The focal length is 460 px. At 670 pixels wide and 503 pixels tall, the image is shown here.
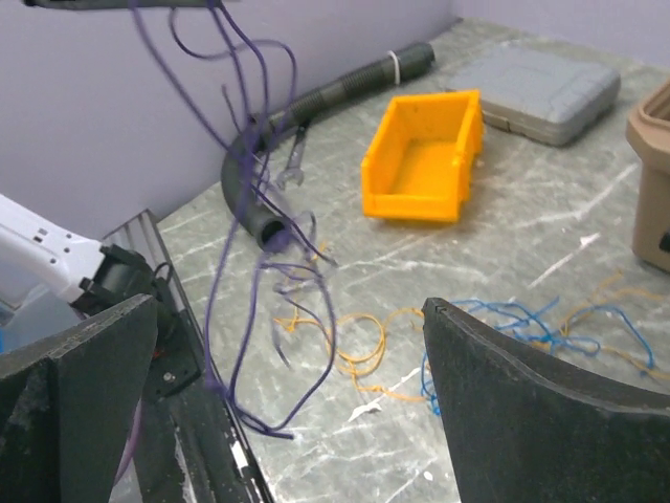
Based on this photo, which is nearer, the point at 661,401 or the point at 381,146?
the point at 661,401

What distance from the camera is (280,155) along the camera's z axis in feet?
2.585

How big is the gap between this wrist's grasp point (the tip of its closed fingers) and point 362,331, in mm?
377

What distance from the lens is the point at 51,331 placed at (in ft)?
2.247

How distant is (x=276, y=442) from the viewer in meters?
0.465

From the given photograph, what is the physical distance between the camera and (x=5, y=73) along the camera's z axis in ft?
1.951

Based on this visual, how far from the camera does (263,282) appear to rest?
612mm

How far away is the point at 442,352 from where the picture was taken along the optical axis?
130mm

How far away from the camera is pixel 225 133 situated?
808 millimetres

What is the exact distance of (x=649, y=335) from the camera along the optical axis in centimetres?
42.1

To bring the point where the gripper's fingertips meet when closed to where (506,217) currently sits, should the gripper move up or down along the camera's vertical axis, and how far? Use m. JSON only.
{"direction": "up", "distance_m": 0.058}

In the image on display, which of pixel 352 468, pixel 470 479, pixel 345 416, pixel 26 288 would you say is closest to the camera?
pixel 470 479

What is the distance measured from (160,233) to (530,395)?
0.760 m

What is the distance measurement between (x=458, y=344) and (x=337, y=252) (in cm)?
48.8

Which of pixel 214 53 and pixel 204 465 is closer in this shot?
pixel 204 465

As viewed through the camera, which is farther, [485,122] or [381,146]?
[485,122]

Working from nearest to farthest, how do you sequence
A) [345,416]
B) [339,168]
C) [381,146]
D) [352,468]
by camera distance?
[352,468]
[345,416]
[381,146]
[339,168]

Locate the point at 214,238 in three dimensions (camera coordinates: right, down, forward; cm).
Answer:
(-19.2, -2.1, 70.7)

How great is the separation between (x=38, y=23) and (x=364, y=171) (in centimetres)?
48.7

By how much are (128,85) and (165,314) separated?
37.1cm

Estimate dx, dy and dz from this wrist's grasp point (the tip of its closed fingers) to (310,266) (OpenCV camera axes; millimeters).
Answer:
(-18, 2, 455)

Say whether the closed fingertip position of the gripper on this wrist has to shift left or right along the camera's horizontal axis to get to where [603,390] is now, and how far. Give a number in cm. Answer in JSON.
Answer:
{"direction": "right", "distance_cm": 5.9}

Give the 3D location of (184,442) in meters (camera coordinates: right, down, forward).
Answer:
(-0.167, 0.211, 0.492)

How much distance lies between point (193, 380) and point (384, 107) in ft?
1.747

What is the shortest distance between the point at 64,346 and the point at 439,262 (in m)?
0.482

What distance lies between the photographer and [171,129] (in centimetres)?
75.5

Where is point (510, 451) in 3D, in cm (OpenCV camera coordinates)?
(3.3, 3.8, 8.8)
